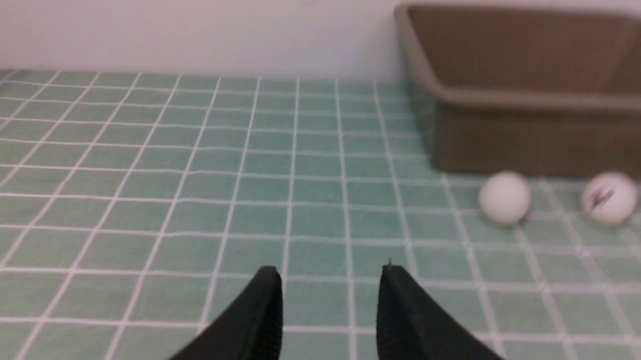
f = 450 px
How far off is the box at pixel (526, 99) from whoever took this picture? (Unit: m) 0.362 m
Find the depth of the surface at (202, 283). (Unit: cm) 30.7 cm
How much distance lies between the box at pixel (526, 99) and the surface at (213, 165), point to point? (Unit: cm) 26.8 cm
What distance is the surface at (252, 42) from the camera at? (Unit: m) 0.558 m
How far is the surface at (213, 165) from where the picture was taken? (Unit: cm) 40.5 cm
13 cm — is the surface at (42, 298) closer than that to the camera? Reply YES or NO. NO
